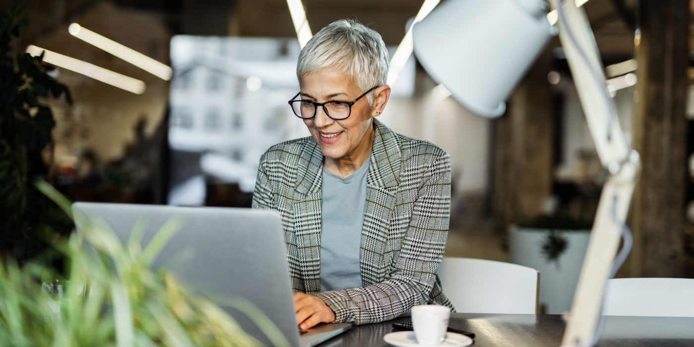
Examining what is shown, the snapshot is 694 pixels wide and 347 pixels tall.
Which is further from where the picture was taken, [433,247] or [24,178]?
[24,178]

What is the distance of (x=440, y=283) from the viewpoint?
1.72 metres

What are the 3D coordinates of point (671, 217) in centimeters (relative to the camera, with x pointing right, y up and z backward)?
(244, -33, -442)

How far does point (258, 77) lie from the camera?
17.9ft

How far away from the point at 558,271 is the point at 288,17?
3.26 meters

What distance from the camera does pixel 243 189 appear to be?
539 cm

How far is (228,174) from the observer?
538 centimetres

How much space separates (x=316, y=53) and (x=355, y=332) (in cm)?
73

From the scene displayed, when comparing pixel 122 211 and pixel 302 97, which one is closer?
pixel 122 211

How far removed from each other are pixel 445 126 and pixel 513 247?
564 centimetres

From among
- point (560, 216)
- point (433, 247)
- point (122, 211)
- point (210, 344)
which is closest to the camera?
point (210, 344)

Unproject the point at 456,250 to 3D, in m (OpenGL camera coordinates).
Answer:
(1.50, -1.05, -8.02)

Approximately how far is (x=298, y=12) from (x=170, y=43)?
4.09 feet

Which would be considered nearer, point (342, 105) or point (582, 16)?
point (582, 16)

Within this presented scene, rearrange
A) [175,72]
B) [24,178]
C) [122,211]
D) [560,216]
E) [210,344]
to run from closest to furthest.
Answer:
[210,344] < [122,211] < [24,178] < [560,216] < [175,72]

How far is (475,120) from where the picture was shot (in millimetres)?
13133

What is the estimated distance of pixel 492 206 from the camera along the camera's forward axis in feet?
41.0

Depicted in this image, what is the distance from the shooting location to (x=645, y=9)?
4547 mm

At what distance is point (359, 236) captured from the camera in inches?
64.4

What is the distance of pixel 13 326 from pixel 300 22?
4735mm

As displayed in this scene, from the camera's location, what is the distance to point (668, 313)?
1570 mm

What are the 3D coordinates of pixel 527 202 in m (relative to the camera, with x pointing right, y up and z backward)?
(3.32, -0.52, -10.80)

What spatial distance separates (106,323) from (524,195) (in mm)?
10850
